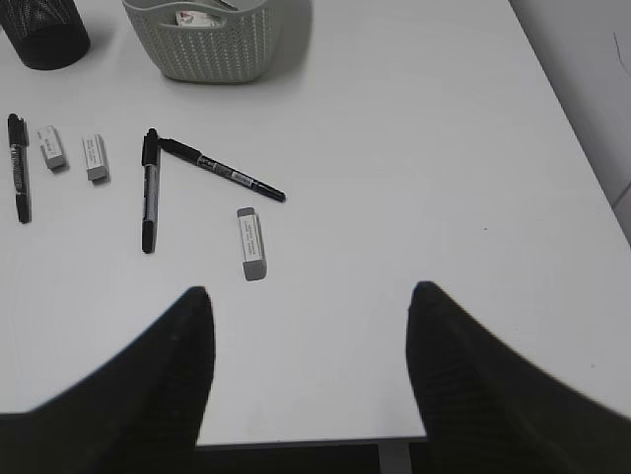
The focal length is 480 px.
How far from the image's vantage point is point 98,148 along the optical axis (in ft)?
1.50

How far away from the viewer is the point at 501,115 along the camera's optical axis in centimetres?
48.8

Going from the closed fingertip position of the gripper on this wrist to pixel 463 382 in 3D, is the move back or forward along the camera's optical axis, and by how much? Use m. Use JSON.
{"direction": "back", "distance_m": 0.036}

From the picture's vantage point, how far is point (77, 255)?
399mm

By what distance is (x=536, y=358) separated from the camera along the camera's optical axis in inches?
13.49

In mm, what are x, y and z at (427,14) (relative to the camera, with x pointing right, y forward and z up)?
(134, 592, 249)

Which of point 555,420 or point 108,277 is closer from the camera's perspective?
point 555,420

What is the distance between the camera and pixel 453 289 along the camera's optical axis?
0.38 metres

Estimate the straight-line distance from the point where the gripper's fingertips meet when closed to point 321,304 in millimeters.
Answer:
251

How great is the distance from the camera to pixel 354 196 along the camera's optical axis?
1.413ft

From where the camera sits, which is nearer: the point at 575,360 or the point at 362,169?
the point at 575,360

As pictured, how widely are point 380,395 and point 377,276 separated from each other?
0.09 metres

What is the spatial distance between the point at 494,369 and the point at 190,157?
1.340 feet

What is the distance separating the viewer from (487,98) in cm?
50.3

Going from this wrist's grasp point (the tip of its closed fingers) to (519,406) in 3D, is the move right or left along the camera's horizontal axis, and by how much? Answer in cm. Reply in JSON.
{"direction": "right", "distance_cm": 3.0}

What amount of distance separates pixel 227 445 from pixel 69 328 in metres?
0.15

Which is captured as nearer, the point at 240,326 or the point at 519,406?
the point at 519,406

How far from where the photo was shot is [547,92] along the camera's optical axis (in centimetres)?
50.7

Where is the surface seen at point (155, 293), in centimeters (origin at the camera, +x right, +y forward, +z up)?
(-12.6, 37.7, -5.8)

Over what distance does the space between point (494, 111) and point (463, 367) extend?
1.494 feet

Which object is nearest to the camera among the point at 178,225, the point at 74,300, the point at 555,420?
the point at 555,420

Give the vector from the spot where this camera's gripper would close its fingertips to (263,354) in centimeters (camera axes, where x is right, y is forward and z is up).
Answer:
(-3.7, 22.7, -7.1)

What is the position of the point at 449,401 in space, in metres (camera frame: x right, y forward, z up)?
(0.025, 0.093, -0.035)

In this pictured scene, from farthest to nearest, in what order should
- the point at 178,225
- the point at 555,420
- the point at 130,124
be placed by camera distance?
the point at 130,124 > the point at 178,225 > the point at 555,420

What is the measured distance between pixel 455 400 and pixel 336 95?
0.45m

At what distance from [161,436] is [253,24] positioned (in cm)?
43.7

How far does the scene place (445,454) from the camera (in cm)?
9.6
